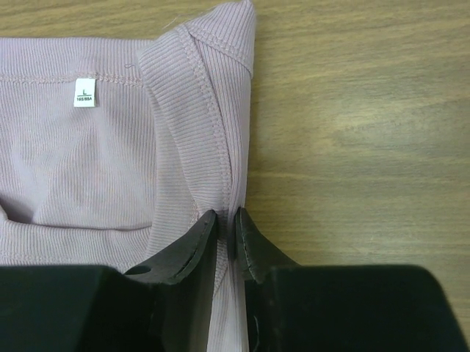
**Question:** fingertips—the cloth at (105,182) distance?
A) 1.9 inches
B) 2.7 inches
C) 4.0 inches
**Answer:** B

